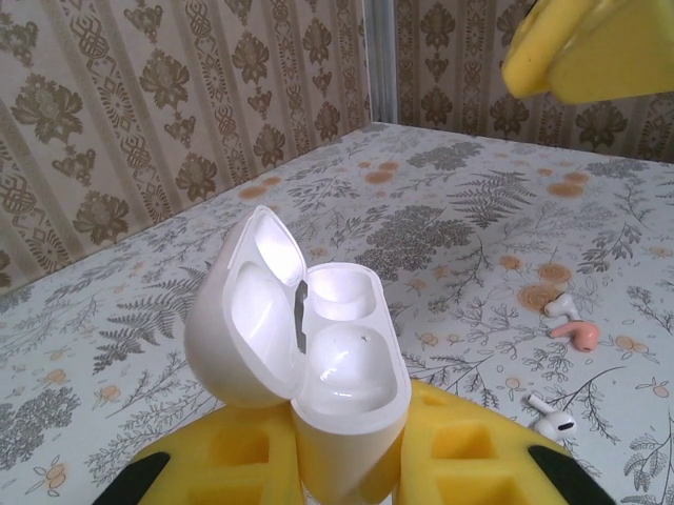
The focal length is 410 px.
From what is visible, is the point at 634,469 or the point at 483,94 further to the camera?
the point at 483,94

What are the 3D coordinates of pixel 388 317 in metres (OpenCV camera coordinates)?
(0.011, 0.014, 0.091)

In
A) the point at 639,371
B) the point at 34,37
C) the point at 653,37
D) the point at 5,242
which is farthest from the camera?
the point at 5,242

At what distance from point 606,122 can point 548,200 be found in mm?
229

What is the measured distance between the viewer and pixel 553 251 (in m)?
0.395

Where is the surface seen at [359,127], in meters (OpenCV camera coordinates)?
(0.039, -0.257, 0.841)

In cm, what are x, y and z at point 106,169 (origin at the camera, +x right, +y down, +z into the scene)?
(-29.4, -10.5, 51.3)

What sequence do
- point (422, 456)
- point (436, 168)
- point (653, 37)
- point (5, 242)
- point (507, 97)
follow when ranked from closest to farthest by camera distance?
1. point (422, 456)
2. point (653, 37)
3. point (5, 242)
4. point (436, 168)
5. point (507, 97)

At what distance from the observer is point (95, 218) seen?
1.702 feet

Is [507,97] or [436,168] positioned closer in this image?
[436,168]

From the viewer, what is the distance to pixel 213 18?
55.4 centimetres

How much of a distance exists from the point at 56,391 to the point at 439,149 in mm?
574

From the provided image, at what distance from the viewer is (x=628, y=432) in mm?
240

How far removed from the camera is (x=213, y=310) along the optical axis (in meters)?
0.061

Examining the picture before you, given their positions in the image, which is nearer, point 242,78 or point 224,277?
point 224,277

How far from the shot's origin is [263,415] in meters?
0.071

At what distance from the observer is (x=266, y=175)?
0.639 m

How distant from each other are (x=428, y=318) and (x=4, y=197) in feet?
1.533

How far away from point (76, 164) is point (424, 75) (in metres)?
0.598

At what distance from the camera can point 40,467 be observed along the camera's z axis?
264 millimetres

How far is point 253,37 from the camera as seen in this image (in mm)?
606

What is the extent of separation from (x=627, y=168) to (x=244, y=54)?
0.550m

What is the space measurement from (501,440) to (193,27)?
61.7 centimetres
